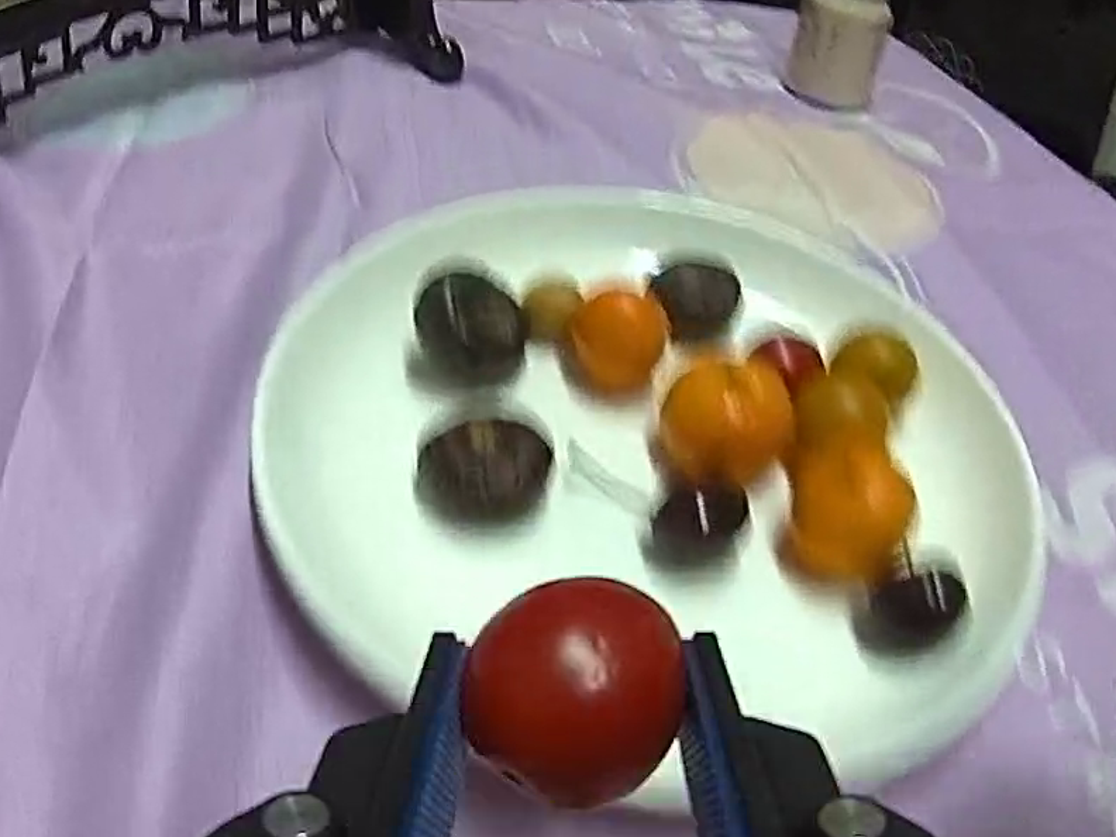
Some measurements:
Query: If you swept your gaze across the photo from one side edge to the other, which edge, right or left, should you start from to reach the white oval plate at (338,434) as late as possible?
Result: right
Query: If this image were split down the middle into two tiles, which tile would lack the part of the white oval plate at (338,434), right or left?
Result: right
